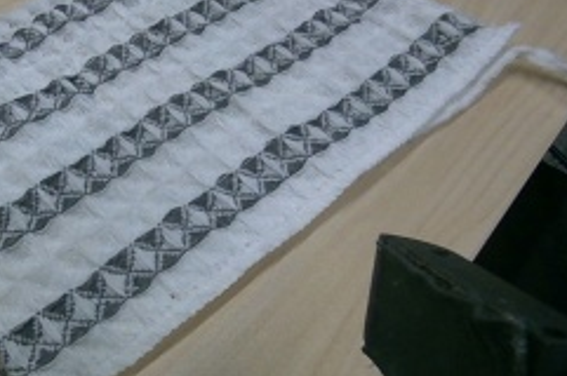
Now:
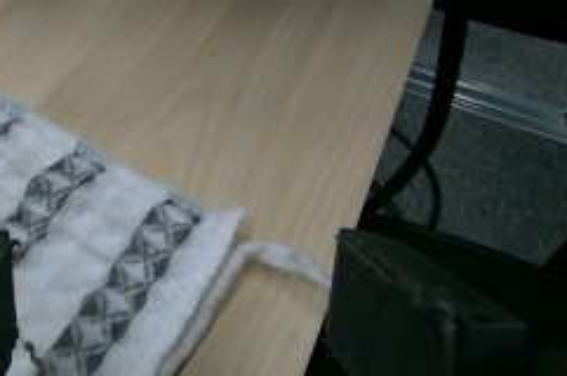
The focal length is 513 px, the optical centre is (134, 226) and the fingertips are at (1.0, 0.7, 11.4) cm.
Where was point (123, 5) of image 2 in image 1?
out of view
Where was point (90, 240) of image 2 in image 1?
[370, 47]
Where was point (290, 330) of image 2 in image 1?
[538, 118]
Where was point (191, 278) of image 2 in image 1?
[458, 75]
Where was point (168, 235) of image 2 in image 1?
[438, 47]
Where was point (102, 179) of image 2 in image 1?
[390, 0]
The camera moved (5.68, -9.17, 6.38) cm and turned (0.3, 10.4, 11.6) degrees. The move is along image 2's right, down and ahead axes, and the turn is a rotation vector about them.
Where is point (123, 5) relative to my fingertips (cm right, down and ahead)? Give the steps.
Same point in image 1: out of view, so can't triangulate
Estimated depth ≈ 20.3 cm
Right of the camera = (x - centre x) * depth / focal length = (123 - 134) * 20.3 / 513 = -0.4 cm
Down from the camera = (y - centre y) * depth / focal length = (5 - 226) * 20.3 / 513 = -8.7 cm
From the fingertips = (right, down, depth) - fingertips = (-0.4, -8.7, 20.3) - (1.0, 0.7, 11.4) = (-1.4, -9.4, 8.9) cm
Between the fingers? no
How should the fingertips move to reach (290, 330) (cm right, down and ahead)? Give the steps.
Same point in image 1: (538, 118)
Lens distortion: small
With the camera's turn undone = (538, 118) rotated by (-0.3, -10.4, -11.6) degrees = (380, 71)
Parallax in y = 71 - 330 = -259 px
Pixels from centre = 71 - 226 = -155 px
Depth = (focal length * move down - pixels from centre * move ahead) / parallax = (513 * (-9.17) - (-155) * 6.38) / (-259) = (-4704.21 - (-988.9)) / (-259) = -3715.31 / (-259) = 14.3 cm
Right of the camera = (x - centre x) * depth / focal length = (290 - 134) * 14.3 / 513 = 4.3 cm
Down from the camera = (y - centre y) * depth / focal length = (330 - 226) * 14.3 / 513 = 2.9 cm
From the fingertips = (right, down, depth) - fingertips = (4.3, 2.9, 14.3) - (1.0, 0.7, 11.4) = (3.3, 2.2, 2.9) cm
Between the fingers? no
